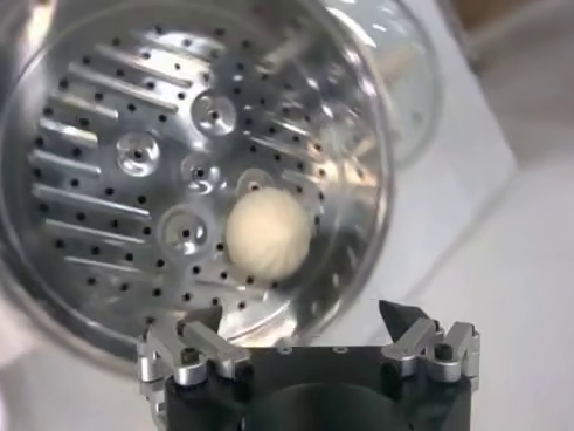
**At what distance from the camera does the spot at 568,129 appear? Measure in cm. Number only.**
75.0

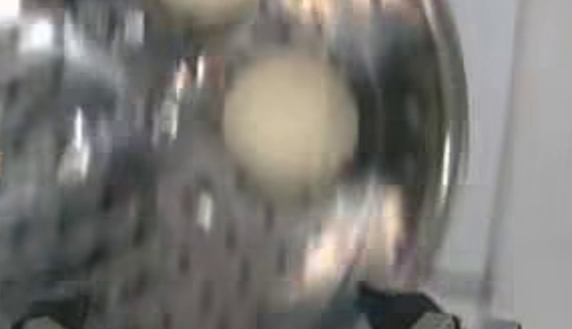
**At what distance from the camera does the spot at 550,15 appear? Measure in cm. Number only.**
63.6

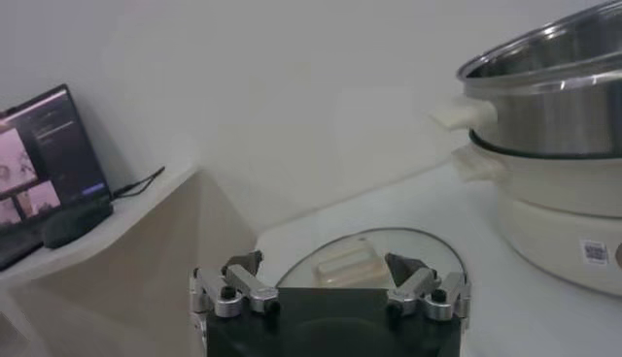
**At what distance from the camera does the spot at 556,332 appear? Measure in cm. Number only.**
28.7

